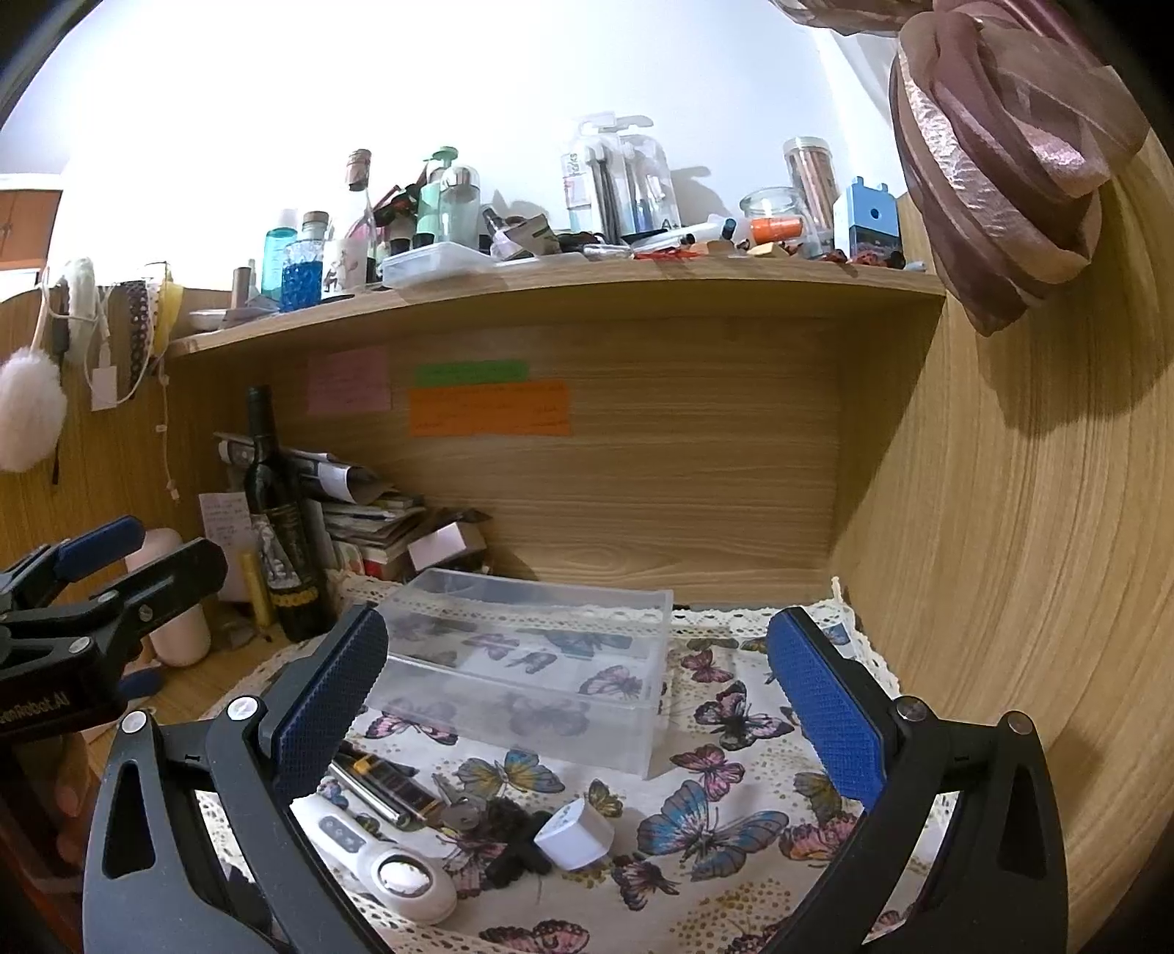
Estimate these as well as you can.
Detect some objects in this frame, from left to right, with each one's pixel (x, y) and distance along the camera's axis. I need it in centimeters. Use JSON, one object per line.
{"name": "dark wine bottle", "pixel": [295, 579], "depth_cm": 42.3}
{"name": "clear plastic container", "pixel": [439, 260], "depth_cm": 26.4}
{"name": "small white box", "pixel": [454, 540], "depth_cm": 50.0}
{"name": "clear plastic container", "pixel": [569, 673], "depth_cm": 40.4}
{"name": "small white box", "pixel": [577, 836], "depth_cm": 19.5}
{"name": "clear plastic container", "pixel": [618, 186], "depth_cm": 40.3}
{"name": "clear plastic container", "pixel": [778, 202], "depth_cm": 31.9}
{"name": "clear plastic container", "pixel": [808, 160], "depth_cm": 33.1}

